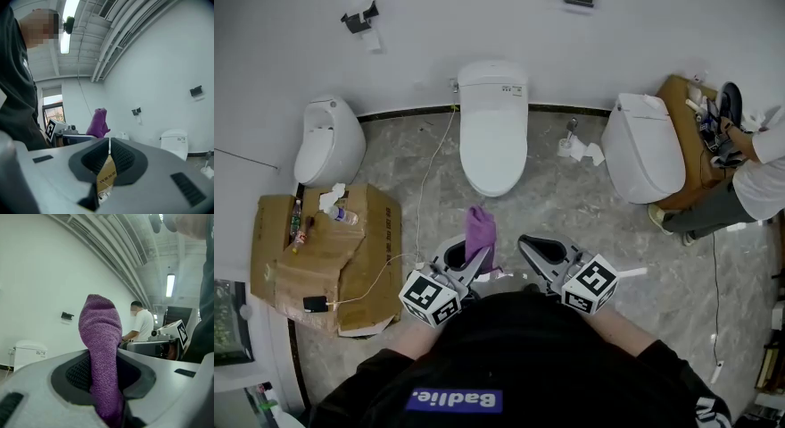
[INFO] farther from viewpoint the cloth at pixel (102, 355) vs the point at (78, 273): point at (78, 273)
[INFO] estimated 3D distance, the cloth at pixel (102, 355) to the point at (78, 273) (millimetres): 1443
[INFO] deeper of the point at (33, 341) and the point at (169, 293): point at (169, 293)
[INFO] camera depth of the point at (76, 344) (millimetres): 1369
[INFO] point-to-point distance the point at (76, 344)–the point at (33, 341) (millimetres): 729
